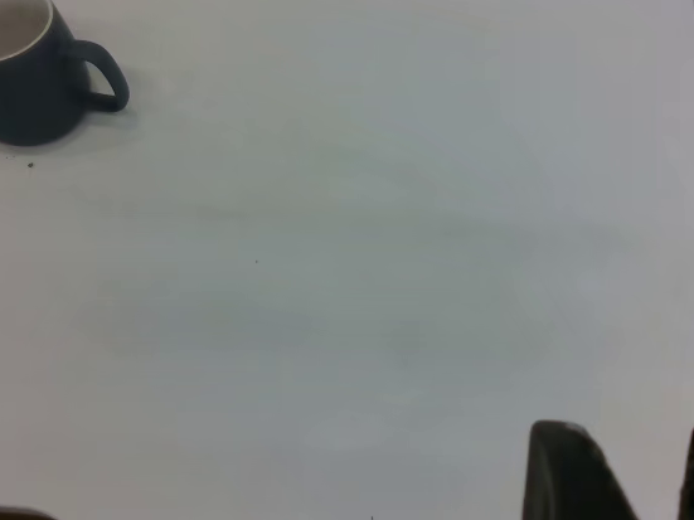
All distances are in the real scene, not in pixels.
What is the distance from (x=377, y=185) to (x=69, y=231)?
22.1cm

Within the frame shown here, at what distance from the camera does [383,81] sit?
0.612 m

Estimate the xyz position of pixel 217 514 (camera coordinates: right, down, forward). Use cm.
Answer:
(-7.5, 14.8, 44.5)

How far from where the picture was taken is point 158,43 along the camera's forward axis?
628mm

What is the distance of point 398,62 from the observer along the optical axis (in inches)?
24.48

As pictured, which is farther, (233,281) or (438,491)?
(233,281)

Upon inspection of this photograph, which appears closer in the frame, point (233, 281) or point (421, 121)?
point (233, 281)

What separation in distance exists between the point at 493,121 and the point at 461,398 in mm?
226

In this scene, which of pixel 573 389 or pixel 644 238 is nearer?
pixel 573 389

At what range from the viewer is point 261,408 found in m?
0.478

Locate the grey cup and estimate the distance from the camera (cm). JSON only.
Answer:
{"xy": [5, 71], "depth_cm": 50.2}

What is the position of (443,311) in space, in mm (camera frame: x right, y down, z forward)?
(65, 35, 513)

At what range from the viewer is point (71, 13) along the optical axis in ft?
2.111

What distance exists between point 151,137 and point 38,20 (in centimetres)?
10.9

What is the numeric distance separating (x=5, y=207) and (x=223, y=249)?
0.161 m

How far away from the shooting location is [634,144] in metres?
0.584

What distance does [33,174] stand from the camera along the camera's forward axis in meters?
0.562

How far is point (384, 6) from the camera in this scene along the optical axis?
0.652m
